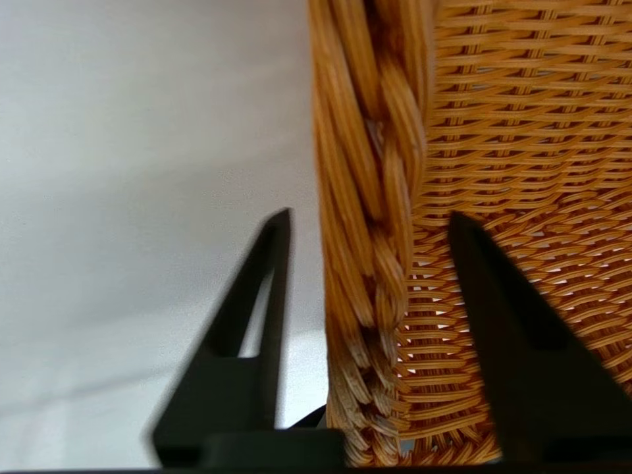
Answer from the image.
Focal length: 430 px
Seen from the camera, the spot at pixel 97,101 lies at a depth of 12.3 centimeters.
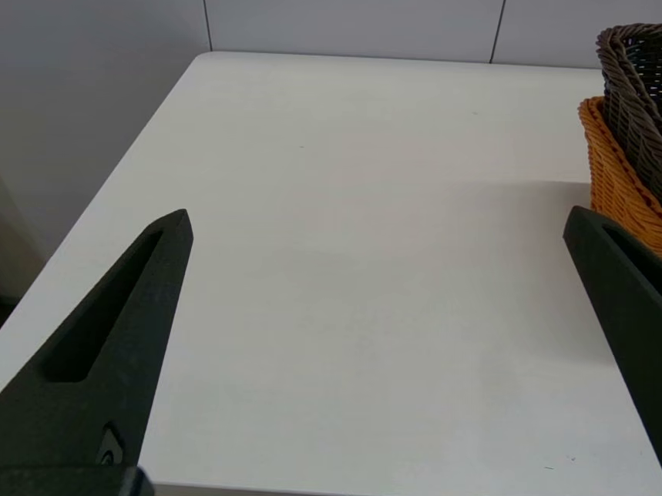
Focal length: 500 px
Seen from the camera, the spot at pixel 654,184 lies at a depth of 32.2 centimeters.
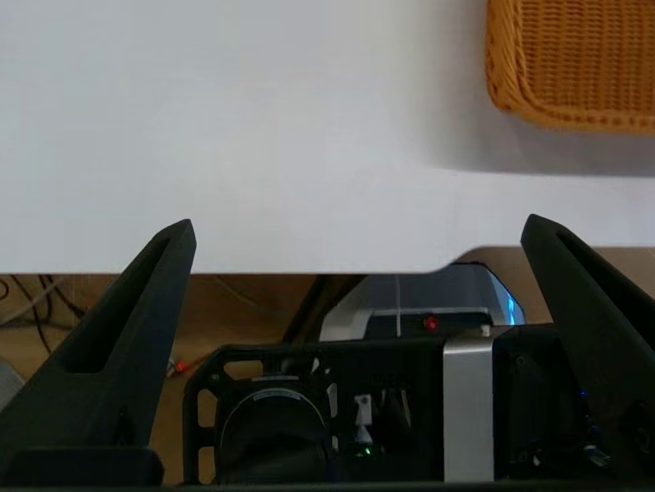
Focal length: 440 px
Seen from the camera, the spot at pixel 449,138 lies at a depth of 41.2 centimeters.
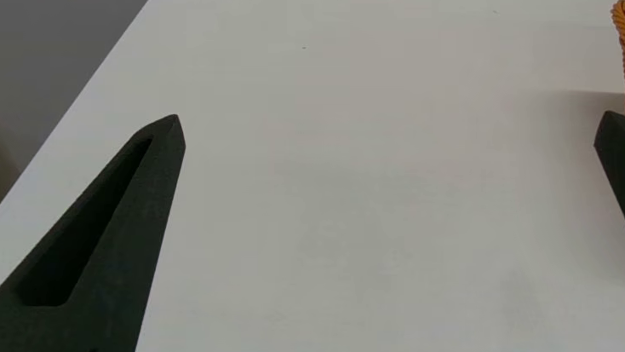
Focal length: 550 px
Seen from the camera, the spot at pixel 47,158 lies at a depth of 40.8 centimeters.
